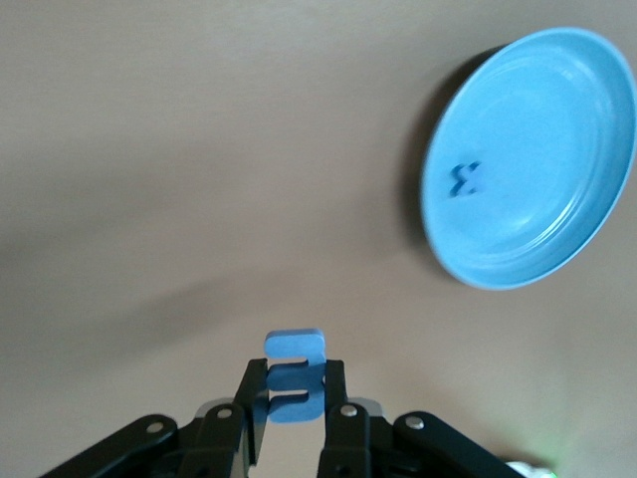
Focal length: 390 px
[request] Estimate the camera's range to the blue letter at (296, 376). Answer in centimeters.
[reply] 15 cm
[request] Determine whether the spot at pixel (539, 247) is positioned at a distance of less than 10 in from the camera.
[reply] no
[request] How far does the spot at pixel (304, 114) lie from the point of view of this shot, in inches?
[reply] 10 in
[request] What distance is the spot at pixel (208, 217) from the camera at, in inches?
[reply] 10 in
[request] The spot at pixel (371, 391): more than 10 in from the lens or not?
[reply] yes
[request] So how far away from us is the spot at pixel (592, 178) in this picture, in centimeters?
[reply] 33 cm
